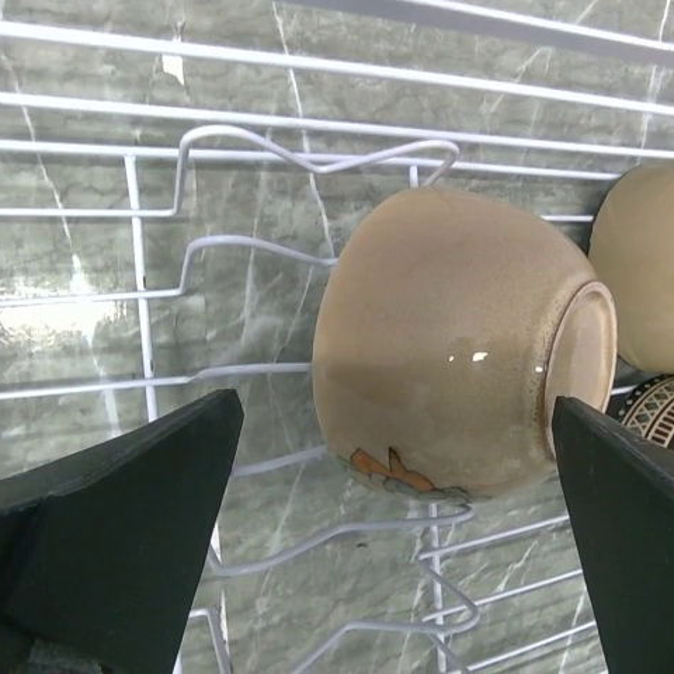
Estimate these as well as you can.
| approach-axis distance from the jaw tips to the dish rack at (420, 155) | 150 millimeters |
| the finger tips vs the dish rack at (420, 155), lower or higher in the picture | lower |
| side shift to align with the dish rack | 6 millimeters right |
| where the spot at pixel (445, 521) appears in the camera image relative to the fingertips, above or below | below |
